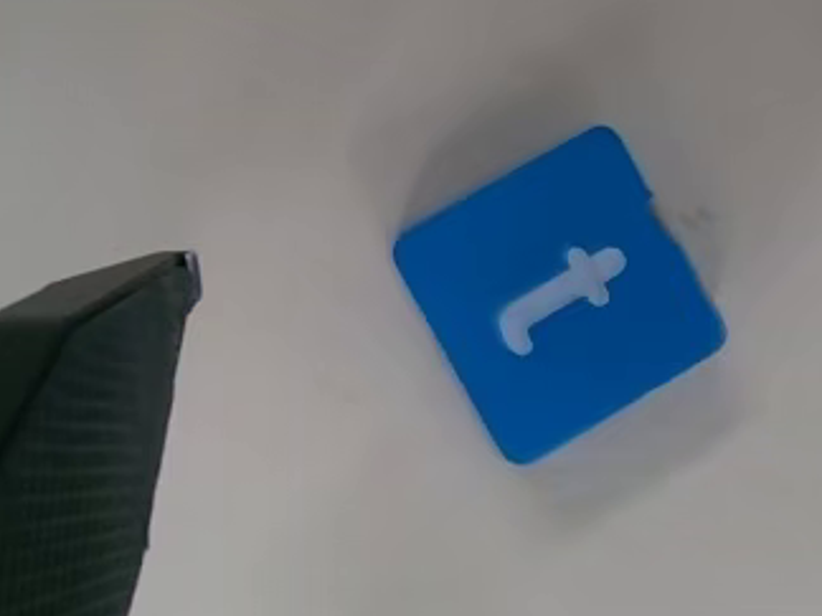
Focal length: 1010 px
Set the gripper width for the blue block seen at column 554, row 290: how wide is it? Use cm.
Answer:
It measures about 3.2 centimeters.
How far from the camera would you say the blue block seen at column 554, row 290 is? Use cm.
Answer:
12.7 centimeters from the camera.
